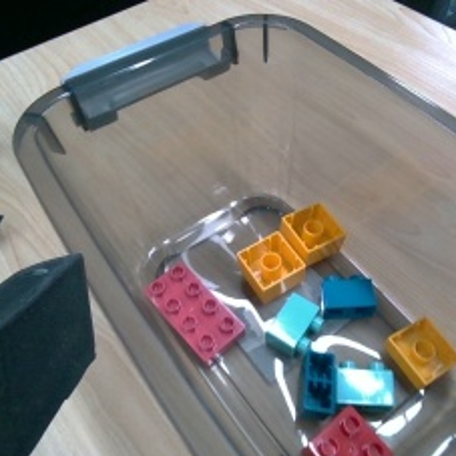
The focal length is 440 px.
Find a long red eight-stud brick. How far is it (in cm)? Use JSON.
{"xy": [195, 312], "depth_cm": 26.5}
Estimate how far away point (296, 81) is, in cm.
25.8
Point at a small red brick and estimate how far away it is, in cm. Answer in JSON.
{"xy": [350, 442], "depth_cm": 21.6}
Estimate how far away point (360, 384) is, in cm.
23.6
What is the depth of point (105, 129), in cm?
23.2
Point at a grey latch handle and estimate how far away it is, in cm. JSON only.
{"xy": [145, 69], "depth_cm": 23.1}
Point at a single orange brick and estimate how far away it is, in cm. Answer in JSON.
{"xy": [422, 352], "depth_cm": 25.3}
